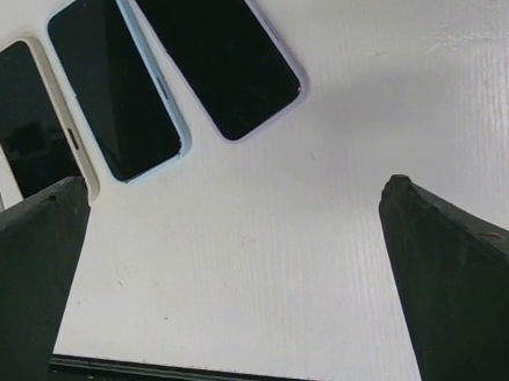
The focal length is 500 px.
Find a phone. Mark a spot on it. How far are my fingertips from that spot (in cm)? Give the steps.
Where the fingertips would meet: pixel (237, 185), depth ≈ 14.9 cm
Phone: pixel (214, 36), depth ≈ 36.1 cm
Forward = object depth - fingertip depth = 36.1 - 14.9 = 21.2 cm
Right of the fingertips ≈ -1.8 cm
Down from the fingertips ≈ -8.2 cm
Total distance = √(forward² + right² + down²) = √(21.2² + (-1.8)² + (-8.2)²) = 22.8 cm
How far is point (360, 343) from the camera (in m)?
0.356
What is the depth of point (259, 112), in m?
0.356
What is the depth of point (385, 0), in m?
0.327
